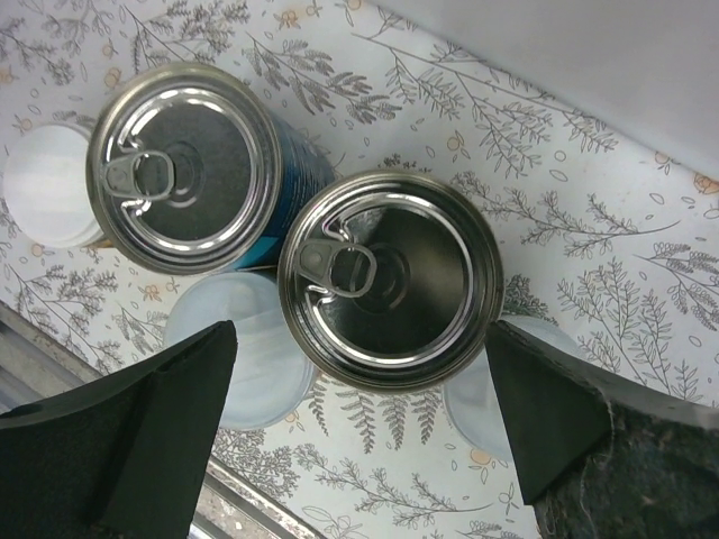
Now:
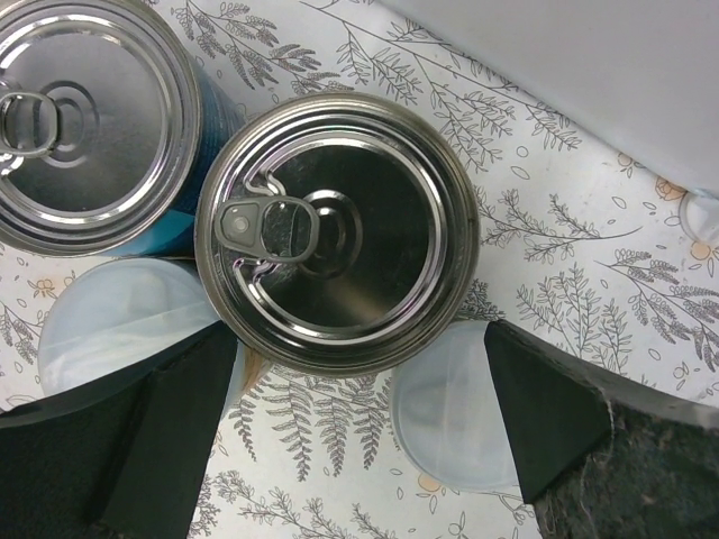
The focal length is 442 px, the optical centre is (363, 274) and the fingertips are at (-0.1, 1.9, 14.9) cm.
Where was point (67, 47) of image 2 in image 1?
[180, 115]
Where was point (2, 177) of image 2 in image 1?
[137, 217]
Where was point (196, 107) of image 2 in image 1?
[277, 156]
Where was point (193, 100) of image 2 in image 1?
[275, 150]
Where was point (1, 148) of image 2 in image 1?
[135, 195]
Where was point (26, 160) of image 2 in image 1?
[153, 203]
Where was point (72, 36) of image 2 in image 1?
[183, 106]
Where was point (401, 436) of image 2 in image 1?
[452, 415]
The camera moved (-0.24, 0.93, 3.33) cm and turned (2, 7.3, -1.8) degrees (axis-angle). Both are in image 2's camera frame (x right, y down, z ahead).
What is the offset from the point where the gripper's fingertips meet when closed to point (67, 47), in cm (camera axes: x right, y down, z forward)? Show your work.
Same point in image 1: (180, 115)
Lens distortion: small
Without the rotation = (180, 115) rotated by (-2, -7.3, 1.8) degrees = (118, 116)
Parallax in y = 116 - 47 = 69 px
Pixels from centre = 116 - 274 = -158 px
Depth = (focal length × move down - pixels from centre × move ahead) / parallax = (442 × 0.93 - (-158) × 3.33) / 69 = (411.06 - (-526.14)) / 69 = 937.2 / 69 = 13.6 cm
Right of the camera = (x - centre x) × depth / focal length = (67 - 363) × 13.6 / 442 = -9.1 cm
Down from the camera = (y - centre y) × depth / focal length = (47 - 274) × 13.6 / 442 = -7.0 cm
Offset = (right, down, depth) - fingertips = (-9.1, -7.0, 13.6) - (-0.1, 1.9, 14.9) = (-9.0, -8.9, -1.3) cm
Would the fingertips close on that exact spot? no
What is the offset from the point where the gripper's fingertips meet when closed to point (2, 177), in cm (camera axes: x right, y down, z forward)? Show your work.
Same point in image 1: (137, 217)
Lens distortion: small
Without the rotation = (137, 217) rotated by (-2, -7.3, 1.8) degrees = (64, 220)
Parallax in x = 64 - 2 = 62 px
Pixels from centre = 64 - 363 = -299 px
Depth = (focal length × move right - pixels from centre × move ahead) / parallax = (442 × (-0.24) - (-299) × 3.33) / 62 = (-106.08 - (-995.67)) / 62 = 889.59 / 62 = 14.3 cm
Right of the camera = (x - centre x) × depth / focal length = (2 - 363) × 14.3 / 442 = -11.7 cm
Down from the camera = (y - centre y) × depth / focal length = (177 - 274) × 14.3 / 442 = -3.1 cm
Offset = (right, down, depth) - fingertips = (-11.7, -3.1, 14.3) - (-0.1, 1.9, 14.9) = (-11.6, -5.0, -0.6) cm
Would the fingertips close on that exact spot? no
